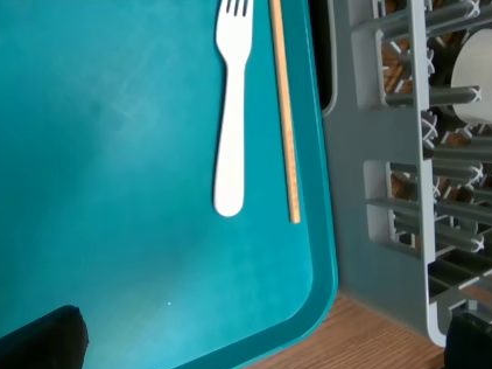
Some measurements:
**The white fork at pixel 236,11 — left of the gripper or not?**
Yes.

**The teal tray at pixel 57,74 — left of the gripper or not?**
Yes.

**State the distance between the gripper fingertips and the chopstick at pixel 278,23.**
23.0 centimeters.

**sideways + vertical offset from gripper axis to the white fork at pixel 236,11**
2.0 centimeters left, then 7.0 centimeters up.

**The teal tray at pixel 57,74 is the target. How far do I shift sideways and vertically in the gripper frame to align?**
12.1 centimeters left, then 3.8 centimeters up.

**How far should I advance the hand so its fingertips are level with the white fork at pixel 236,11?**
21.2 centimeters.

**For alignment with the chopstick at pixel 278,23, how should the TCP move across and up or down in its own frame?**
0.8 centimeters right, then 6.2 centimeters up.

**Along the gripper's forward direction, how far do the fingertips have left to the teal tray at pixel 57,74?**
15.5 centimeters.

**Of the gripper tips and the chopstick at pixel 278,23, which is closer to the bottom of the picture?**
The gripper tips.

